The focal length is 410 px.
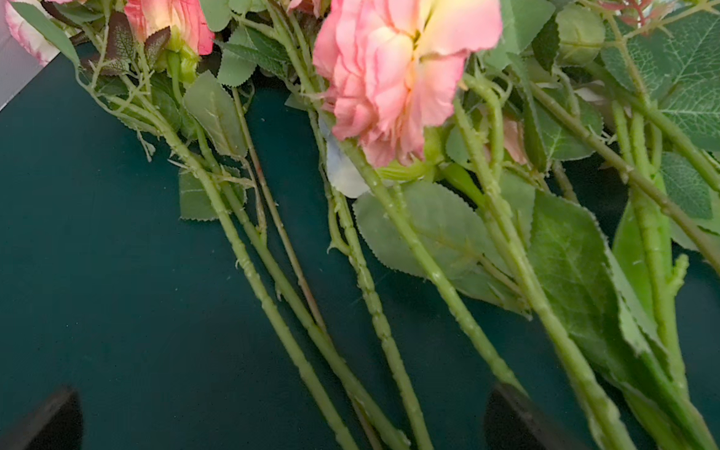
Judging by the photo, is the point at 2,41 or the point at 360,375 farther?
the point at 2,41

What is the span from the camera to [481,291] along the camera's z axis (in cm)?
17.7

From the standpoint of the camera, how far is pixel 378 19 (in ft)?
0.403

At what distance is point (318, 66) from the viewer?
13.6 centimetres

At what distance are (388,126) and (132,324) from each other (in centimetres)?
13.0

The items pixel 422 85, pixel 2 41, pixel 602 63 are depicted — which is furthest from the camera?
pixel 2 41

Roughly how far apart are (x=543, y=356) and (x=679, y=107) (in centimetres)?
12.1

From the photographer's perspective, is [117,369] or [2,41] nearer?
[117,369]

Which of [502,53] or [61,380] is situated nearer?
[61,380]

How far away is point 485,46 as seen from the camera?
0.122 meters

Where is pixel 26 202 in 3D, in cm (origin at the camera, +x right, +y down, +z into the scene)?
(-17.6, -1.0, 18.9)

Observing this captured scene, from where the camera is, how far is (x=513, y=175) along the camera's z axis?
0.605ft

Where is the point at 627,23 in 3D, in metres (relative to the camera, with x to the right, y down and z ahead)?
(0.124, -0.091, 0.216)

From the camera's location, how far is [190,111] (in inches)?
8.29

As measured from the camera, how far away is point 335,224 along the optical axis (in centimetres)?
20.2

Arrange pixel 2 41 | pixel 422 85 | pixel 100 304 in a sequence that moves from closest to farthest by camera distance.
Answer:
pixel 422 85 < pixel 100 304 < pixel 2 41

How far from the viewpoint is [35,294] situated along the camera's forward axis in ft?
0.543

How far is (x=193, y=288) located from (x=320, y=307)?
0.057m

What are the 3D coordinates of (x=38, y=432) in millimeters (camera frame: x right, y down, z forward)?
(-62, 38, 73)

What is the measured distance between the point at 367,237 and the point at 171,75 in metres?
0.152

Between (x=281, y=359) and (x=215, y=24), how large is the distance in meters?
0.178

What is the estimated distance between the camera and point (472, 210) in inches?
7.15

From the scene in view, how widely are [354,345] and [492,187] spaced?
78 millimetres
